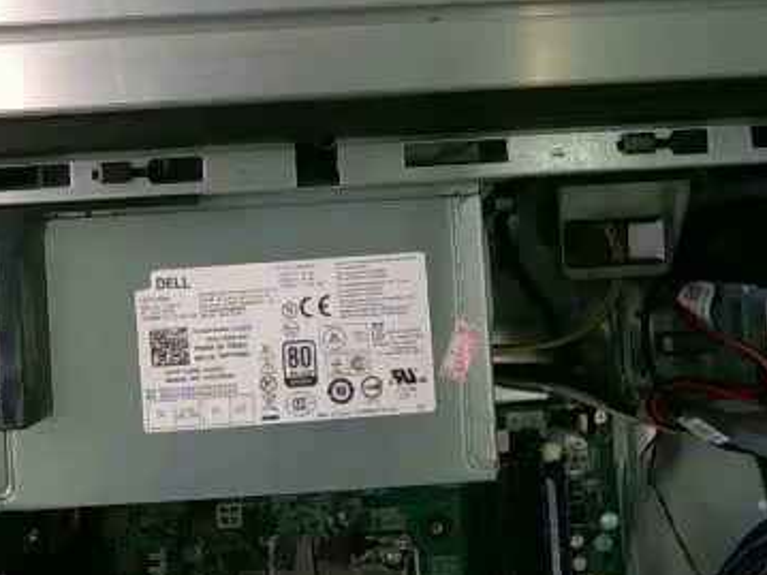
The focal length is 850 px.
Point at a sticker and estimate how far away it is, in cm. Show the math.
Location: (253, 349)
Opposite edges: (139, 353), (429, 332)
Apparent size = √((429 − 139)² + (353 − 332)²) = 291 px
Real size ≈ 7.6 cm
Distance from the camera = focal length × real size ÷ apparent size = 850 × 7.6 ÷ 291 = 22.2 cm
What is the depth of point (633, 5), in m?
0.388
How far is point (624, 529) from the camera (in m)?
0.363
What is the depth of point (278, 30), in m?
0.385
